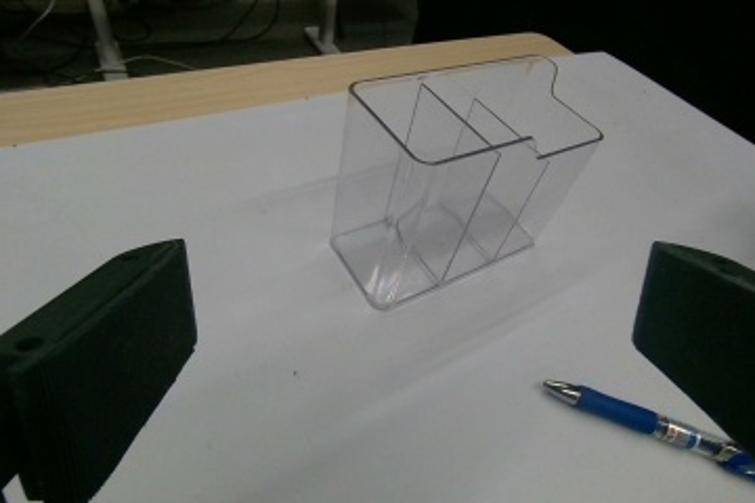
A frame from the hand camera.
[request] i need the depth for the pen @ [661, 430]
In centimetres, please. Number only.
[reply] 22.0
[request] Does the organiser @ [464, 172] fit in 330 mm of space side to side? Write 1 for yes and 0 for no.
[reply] 1
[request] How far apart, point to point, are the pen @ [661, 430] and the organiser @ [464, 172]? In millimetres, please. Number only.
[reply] 160
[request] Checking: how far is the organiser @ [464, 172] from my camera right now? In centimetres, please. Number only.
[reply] 18.9
